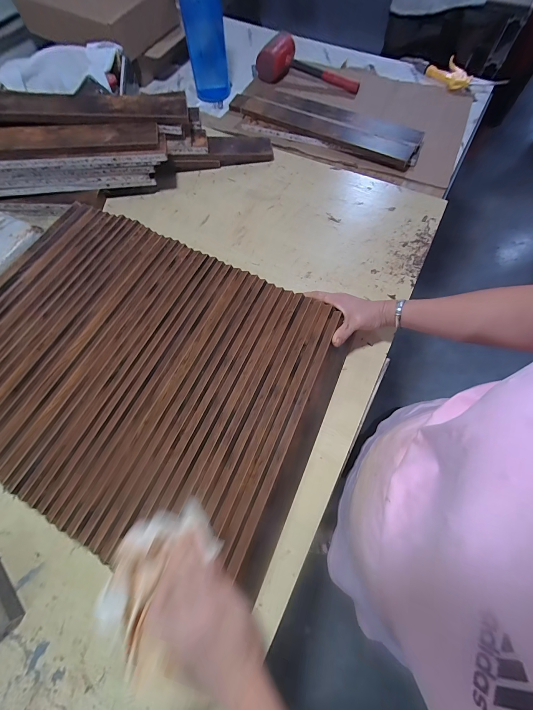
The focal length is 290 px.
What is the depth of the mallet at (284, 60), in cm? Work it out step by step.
Opposite edges: (272, 37), (355, 95)
Real size ≈ 31.7 cm
Size in pixels = √((355 − 272)² + (95 − 37)²) = 101 px
Depth = focal length × real size ÷ size in pixels = 290 × 31.7 ÷ 101 = 91.0 cm
